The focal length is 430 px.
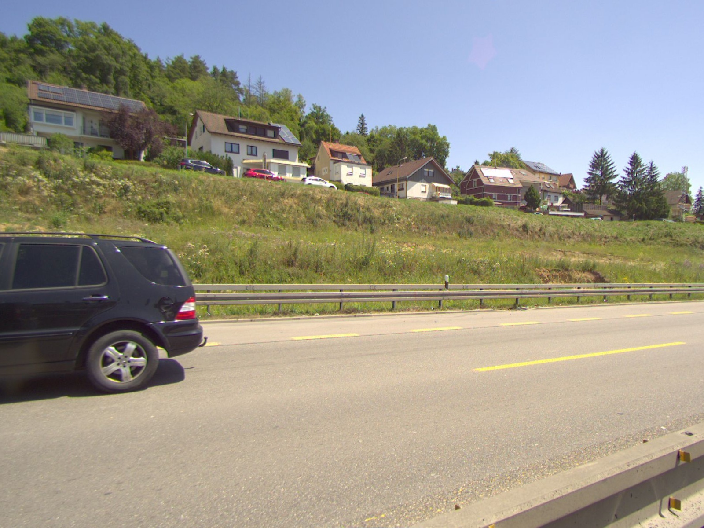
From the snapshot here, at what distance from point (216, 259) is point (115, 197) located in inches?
1083

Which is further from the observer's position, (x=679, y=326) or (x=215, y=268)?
(x=679, y=326)

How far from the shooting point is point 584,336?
917 cm

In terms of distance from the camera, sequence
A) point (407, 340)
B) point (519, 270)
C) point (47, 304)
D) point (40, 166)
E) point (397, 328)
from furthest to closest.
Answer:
point (40, 166)
point (519, 270)
point (397, 328)
point (407, 340)
point (47, 304)

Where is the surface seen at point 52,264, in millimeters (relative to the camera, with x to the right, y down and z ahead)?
(-1436, 1, 2181)

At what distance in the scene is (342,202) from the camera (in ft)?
137

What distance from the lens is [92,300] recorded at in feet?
7.50

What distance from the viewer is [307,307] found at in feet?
43.7

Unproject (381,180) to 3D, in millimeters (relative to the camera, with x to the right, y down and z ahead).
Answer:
(5556, -14726, 79488)

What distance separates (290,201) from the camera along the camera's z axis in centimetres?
3864

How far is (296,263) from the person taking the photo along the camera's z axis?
18.1 metres

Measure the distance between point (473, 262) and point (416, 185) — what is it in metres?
54.2

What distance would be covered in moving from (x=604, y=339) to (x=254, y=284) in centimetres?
736

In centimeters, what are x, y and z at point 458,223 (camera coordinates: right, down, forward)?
(1250, -461, 5013)

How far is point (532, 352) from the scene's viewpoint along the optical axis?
749cm

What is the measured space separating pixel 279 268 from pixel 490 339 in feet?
34.1

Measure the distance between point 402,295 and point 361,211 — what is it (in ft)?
91.7

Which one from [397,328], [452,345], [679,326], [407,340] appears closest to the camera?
[452,345]

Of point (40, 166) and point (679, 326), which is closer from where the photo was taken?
point (679, 326)

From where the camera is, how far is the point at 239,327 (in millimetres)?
5806

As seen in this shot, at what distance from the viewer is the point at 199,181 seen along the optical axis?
36.5m

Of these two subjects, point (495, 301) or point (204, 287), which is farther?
point (495, 301)

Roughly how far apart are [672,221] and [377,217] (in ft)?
191
